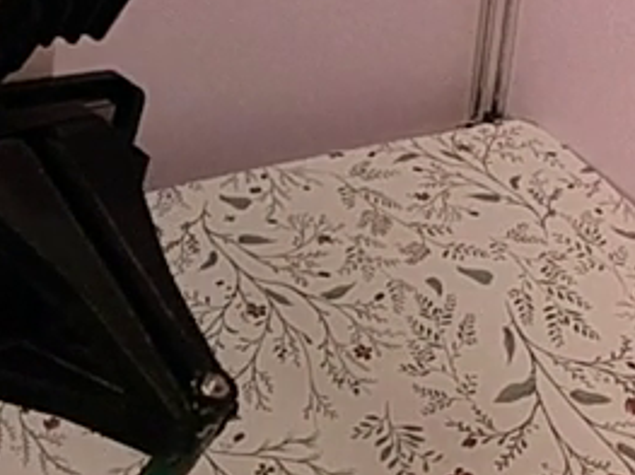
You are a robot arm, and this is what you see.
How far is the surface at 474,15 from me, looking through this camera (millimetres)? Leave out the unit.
879
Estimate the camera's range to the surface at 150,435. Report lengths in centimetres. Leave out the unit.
17
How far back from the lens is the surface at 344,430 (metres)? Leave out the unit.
0.53
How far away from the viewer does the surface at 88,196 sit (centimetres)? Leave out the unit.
18
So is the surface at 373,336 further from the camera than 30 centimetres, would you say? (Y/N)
Y.
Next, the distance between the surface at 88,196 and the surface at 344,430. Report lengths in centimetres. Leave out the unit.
38
